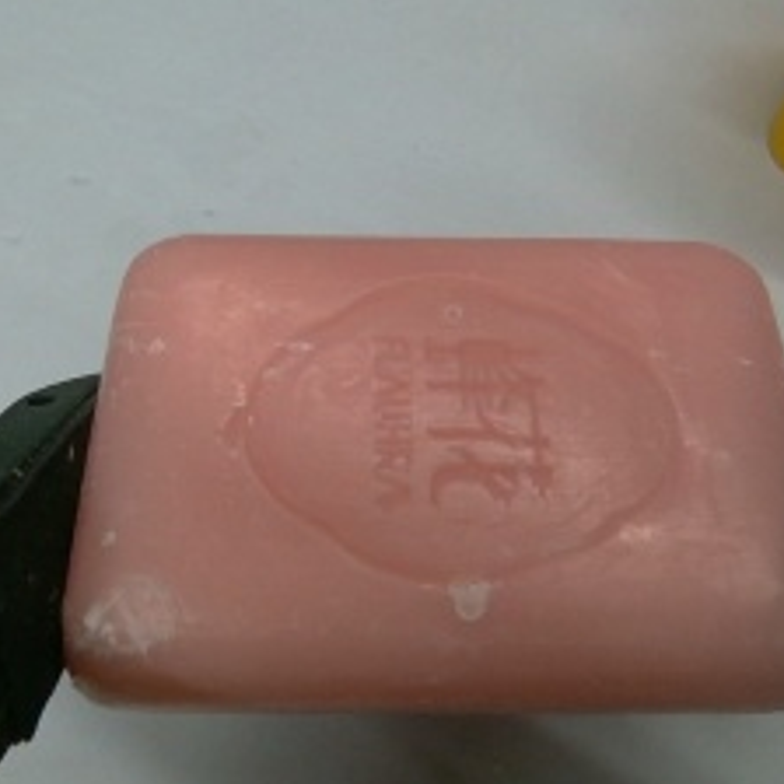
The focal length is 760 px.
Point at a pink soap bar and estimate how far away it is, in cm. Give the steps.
Location: (456, 477)
Endpoints: (460, 243), (460, 708)
Apparent size = 708 - 243 = 465 px
Actual size ~ 5.0 cm
Depth = focal length * actual size / apparent size = 760 * 5.0 / 465 = 8.2 cm
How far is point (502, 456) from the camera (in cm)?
7.5
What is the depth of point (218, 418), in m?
0.078
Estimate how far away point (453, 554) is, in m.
0.071
